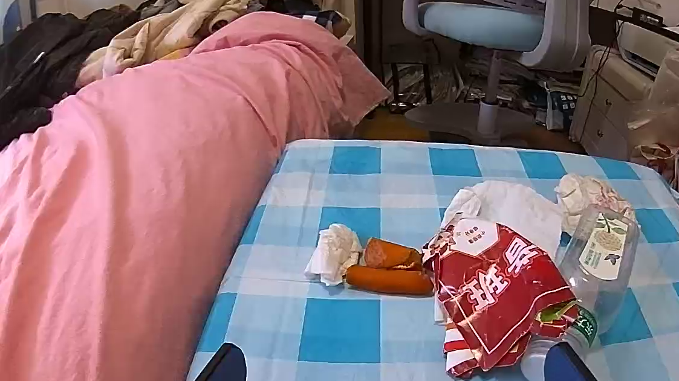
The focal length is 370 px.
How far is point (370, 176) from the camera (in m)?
0.390
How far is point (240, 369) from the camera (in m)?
0.106
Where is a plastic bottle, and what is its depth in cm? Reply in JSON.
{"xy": [598, 260], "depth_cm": 23.5}
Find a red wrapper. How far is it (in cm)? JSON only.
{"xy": [494, 279], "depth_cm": 25.1}
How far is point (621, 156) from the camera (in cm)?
98.8
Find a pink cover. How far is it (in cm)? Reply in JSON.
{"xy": [81, 224], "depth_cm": 25.3}
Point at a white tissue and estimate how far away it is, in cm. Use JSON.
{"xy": [340, 249], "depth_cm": 29.4}
